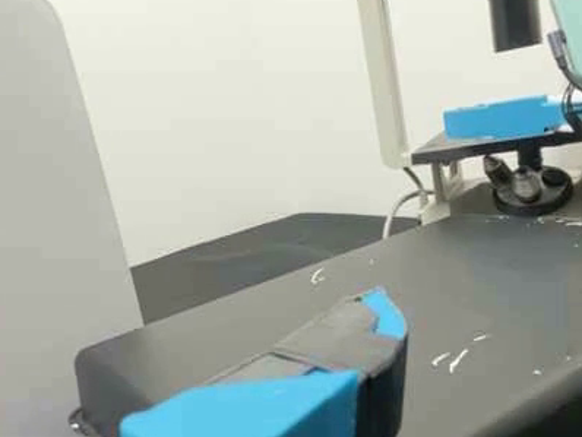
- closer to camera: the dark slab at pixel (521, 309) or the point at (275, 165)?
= dark slab at pixel (521, 309)
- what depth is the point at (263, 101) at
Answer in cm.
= 142.6
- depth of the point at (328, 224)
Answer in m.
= 1.273
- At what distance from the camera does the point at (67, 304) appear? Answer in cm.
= 43.9
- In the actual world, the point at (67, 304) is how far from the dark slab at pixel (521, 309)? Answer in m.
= 0.287
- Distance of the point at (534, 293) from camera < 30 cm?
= Nope.
